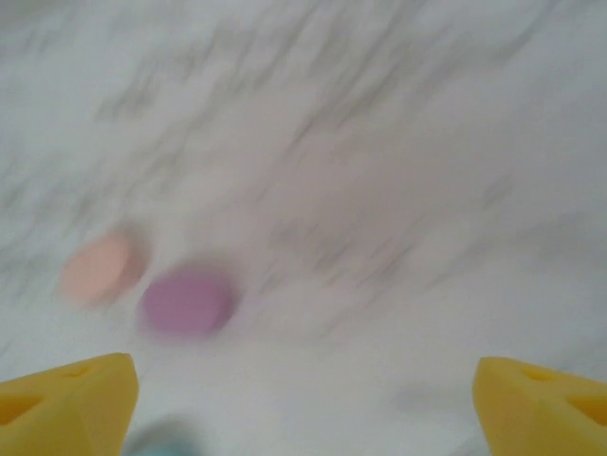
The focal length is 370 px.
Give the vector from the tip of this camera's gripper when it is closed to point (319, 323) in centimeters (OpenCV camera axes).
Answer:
(0.8, 2.3, 13.5)

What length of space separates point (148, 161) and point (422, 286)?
0.760 feet

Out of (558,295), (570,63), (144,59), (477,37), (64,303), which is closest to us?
(558,295)

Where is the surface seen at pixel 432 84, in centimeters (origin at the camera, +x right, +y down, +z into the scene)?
(8.7, -9.9, 25.3)

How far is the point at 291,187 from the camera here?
260 millimetres

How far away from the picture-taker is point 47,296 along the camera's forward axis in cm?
29.1

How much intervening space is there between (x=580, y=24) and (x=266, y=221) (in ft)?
0.790

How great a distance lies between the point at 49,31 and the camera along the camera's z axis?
39.0 cm

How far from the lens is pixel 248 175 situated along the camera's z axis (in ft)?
0.893

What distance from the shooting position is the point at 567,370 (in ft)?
0.617

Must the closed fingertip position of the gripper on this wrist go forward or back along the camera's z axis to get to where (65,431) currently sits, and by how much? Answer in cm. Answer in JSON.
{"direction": "back", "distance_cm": 2.5}

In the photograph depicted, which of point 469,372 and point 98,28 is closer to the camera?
point 469,372

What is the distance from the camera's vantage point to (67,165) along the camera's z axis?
32.6cm

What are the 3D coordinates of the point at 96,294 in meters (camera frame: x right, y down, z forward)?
(-0.142, 0.045, 0.249)

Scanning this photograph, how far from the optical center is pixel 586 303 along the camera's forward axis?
0.635 feet

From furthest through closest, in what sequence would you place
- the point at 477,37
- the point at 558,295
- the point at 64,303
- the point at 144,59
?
the point at 144,59 → the point at 64,303 → the point at 477,37 → the point at 558,295

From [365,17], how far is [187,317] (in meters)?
0.254

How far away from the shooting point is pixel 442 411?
198 mm

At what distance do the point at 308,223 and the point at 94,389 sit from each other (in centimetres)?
18.2

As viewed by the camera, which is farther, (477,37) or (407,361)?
(477,37)

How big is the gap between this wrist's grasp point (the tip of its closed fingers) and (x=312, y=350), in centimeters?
13.7

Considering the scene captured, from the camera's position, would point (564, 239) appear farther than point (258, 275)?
No

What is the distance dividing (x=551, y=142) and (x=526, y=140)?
0.013 metres

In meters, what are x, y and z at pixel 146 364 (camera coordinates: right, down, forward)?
(-0.108, 0.093, 0.252)

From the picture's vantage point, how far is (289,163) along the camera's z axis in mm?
265

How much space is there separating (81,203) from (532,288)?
1.101ft

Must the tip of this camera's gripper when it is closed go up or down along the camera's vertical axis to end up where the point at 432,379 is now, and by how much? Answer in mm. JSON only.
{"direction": "down", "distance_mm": 48}
